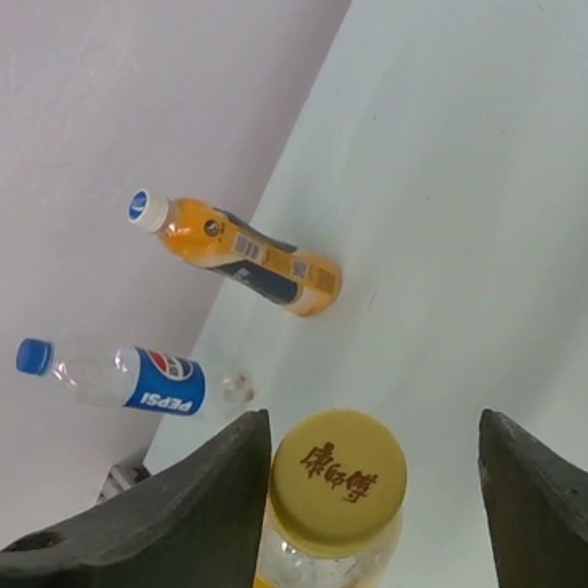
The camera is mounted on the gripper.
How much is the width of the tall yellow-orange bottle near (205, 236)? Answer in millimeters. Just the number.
48

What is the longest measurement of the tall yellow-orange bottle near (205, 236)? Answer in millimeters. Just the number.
214

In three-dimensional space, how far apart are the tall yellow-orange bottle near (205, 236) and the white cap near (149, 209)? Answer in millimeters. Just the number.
49

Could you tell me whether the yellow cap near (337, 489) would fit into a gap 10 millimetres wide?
no

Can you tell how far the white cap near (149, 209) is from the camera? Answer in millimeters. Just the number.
496

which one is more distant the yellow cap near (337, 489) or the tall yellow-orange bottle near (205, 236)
tall yellow-orange bottle

